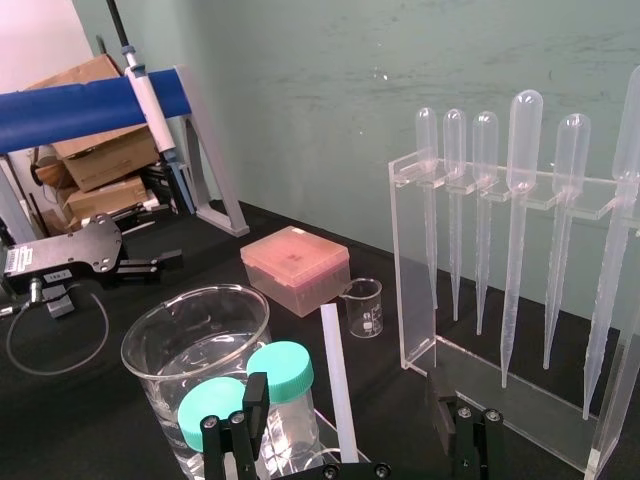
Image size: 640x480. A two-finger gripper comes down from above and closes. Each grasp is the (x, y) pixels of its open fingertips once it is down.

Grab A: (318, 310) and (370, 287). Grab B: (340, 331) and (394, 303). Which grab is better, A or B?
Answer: B

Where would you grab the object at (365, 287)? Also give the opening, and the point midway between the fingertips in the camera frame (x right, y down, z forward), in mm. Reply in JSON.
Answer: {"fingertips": [[335, 315], [393, 309]], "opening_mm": 60, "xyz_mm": [41, 68, 403]}

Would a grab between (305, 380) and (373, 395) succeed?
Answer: Yes

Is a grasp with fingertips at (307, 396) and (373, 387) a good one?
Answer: Yes

